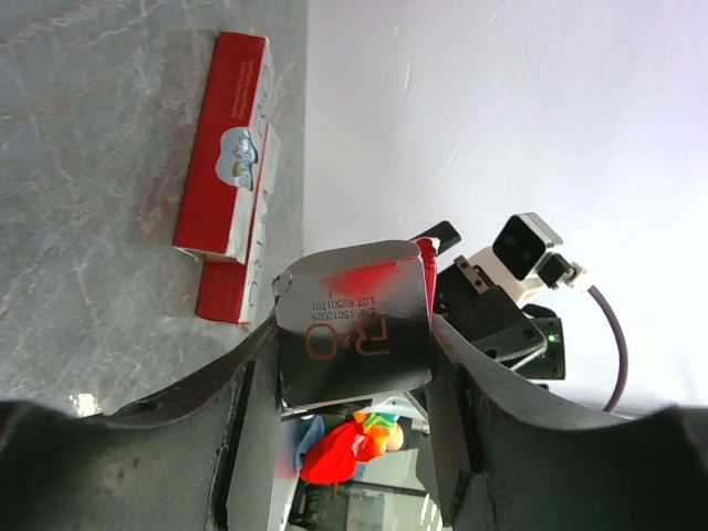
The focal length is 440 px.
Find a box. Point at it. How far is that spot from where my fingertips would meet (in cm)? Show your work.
Where the fingertips would meet: at (355, 321), depth ≈ 14.9 cm
Box: at (225, 166), depth ≈ 33.5 cm
Forward = object depth − fingertip depth = 33.5 − 14.9 = 18.6 cm
Right of the fingertips ≈ -10.3 cm
Down from the fingertips ≈ -9.6 cm
Total distance = √(forward² + right² + down²) = √(18.6² + (-10.3)² + (-9.6)²) = 23.3 cm
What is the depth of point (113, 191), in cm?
24.8
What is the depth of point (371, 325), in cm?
12.6
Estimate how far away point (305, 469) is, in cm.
100.0
